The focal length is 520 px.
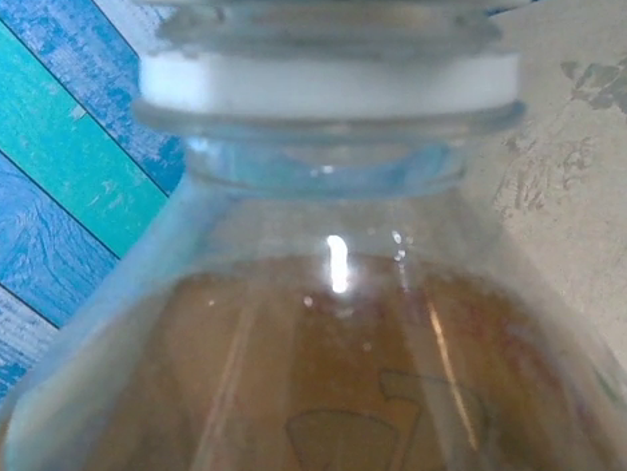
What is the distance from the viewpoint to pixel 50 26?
1.769 feet

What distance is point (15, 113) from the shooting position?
512 millimetres

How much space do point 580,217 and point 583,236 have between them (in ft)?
0.055

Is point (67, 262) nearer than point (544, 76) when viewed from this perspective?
No

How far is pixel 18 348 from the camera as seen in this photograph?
50.2 cm

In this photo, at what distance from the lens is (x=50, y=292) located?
1.723ft

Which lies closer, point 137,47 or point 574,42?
point 574,42

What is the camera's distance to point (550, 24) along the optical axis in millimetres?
515

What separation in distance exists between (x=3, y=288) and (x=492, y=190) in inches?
17.73

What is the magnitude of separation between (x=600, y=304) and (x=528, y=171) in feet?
0.440

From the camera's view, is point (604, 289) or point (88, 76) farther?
point (88, 76)

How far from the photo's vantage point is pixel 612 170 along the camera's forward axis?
0.336 meters

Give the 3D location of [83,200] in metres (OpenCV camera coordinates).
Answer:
(-0.243, -0.037, 0.554)

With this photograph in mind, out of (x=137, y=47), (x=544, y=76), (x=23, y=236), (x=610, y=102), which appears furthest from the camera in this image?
(x=137, y=47)

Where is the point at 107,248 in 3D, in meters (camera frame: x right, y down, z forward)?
(-0.224, 0.014, 0.569)

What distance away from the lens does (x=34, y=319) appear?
1.686ft

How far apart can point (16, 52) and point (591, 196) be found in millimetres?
529

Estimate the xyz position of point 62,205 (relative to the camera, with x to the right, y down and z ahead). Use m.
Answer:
(-0.258, -0.031, 0.539)

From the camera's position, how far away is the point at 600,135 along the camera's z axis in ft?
1.199

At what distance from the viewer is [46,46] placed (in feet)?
1.756

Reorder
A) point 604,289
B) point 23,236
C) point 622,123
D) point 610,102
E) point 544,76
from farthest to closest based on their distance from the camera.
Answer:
point 23,236, point 544,76, point 610,102, point 622,123, point 604,289

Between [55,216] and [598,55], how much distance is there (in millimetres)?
529

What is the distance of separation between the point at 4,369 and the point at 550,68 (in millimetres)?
574
